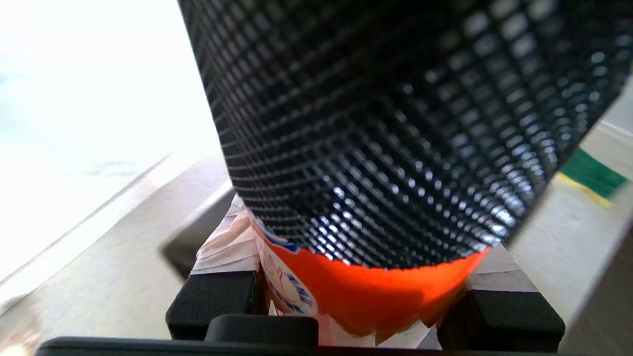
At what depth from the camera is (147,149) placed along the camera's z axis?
1.724ft

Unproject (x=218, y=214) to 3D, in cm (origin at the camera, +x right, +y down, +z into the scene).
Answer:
(-17.5, 6.1, 57.3)

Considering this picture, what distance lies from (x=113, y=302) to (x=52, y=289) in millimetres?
113

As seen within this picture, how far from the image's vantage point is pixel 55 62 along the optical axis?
1.196 feet

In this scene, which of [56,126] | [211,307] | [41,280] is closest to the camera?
[211,307]

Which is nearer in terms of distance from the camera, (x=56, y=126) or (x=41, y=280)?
(x=56, y=126)

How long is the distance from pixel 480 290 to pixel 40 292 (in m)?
0.657

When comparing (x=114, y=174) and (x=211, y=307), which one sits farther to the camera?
(x=114, y=174)

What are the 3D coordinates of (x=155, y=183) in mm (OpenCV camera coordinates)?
(-289, 4, 572)

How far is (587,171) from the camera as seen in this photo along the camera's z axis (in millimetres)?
515

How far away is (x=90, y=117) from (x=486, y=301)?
507 mm

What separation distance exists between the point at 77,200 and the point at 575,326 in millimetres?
715

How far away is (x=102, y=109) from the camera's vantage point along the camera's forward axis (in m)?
0.435

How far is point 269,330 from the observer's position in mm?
66

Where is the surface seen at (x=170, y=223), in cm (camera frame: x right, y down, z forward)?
(-25.1, 7.4, 55.0)

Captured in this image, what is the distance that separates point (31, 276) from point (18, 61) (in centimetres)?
34.1

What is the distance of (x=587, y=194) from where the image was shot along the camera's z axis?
497 millimetres

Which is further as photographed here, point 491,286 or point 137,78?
point 137,78

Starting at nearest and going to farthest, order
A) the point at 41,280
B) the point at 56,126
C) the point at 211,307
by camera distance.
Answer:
1. the point at 211,307
2. the point at 56,126
3. the point at 41,280

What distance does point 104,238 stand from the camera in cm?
54.5

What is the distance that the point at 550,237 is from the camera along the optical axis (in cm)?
47.1

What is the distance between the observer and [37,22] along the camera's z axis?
33.3 centimetres
